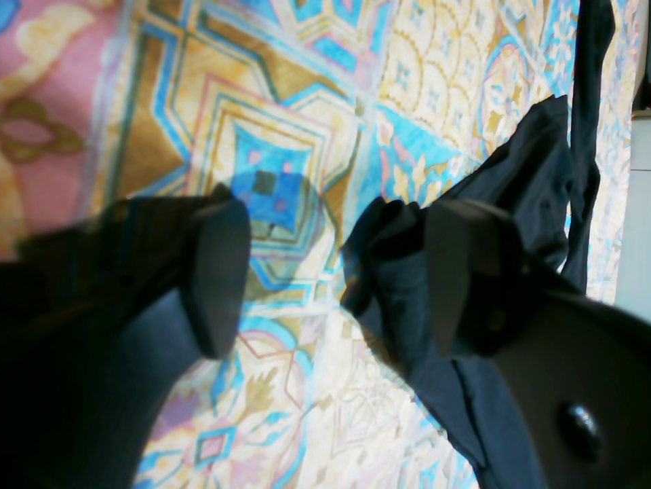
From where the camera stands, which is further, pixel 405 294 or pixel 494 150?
pixel 494 150

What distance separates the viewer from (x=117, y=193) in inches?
3.69

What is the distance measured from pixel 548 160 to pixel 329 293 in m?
0.253

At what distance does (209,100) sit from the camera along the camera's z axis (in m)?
0.107

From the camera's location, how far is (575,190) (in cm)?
40.1

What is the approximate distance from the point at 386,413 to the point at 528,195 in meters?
0.202

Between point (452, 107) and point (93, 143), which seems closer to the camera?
point (93, 143)

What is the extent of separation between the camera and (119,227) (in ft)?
0.311

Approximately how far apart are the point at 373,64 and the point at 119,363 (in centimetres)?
13.8

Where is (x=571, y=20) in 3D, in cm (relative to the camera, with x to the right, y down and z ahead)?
(22.6, -20.5, 32.2)

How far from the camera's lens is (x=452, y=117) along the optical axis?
20.2cm

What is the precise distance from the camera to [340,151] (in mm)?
145

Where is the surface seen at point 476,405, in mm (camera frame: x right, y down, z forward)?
(97, 104, 230)

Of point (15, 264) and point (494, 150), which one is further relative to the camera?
point (494, 150)

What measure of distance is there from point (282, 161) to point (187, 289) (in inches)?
2.49

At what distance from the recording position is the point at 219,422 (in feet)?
0.408

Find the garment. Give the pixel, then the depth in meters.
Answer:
[520, 178], 0.272 meters

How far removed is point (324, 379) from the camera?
158 mm
